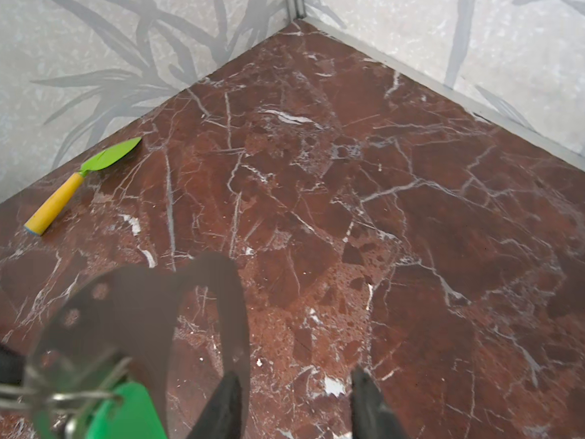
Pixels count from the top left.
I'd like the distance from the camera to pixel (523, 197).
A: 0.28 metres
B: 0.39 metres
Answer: B
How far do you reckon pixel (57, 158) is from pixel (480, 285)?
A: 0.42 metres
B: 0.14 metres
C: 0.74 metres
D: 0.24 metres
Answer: C
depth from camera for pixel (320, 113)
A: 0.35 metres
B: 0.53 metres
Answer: B
